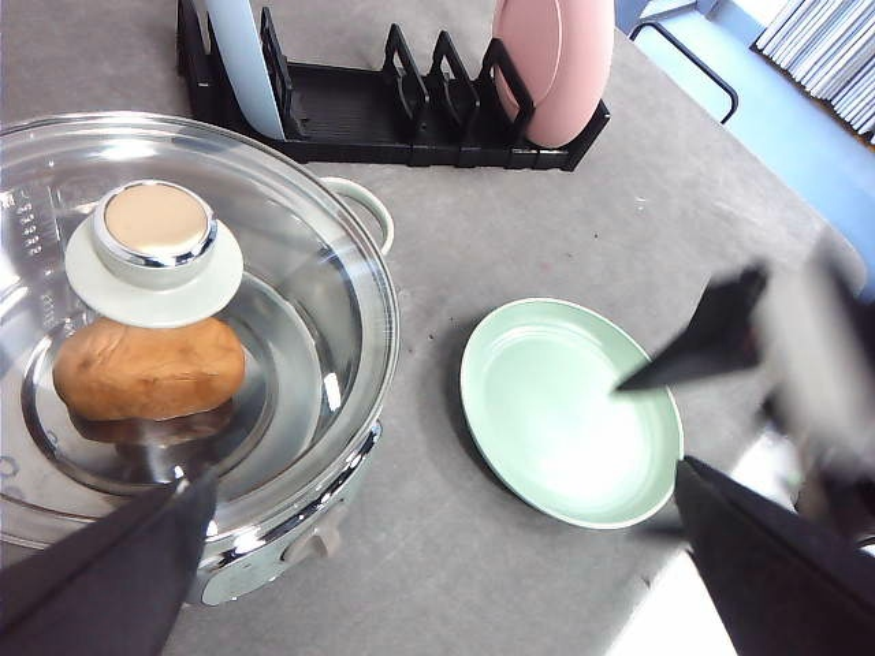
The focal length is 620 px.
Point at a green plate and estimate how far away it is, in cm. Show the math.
Pixel: (568, 410)
Opposite edges: (499, 308), (641, 522)
Apparent size = √((641 − 499)² + (522 − 308)²) = 257 px
Physical size ≈ 20.5 cm
Distance from the camera = focal length × physical size / apparent size = 620 × 20.5 / 257 = 49.5 cm
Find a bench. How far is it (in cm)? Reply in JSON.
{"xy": [520, 217], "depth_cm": 64.2}
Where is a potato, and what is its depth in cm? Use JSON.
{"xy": [148, 368], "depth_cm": 32.2}
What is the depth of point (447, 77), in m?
0.684
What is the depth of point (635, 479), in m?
0.515
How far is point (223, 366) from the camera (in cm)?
35.2
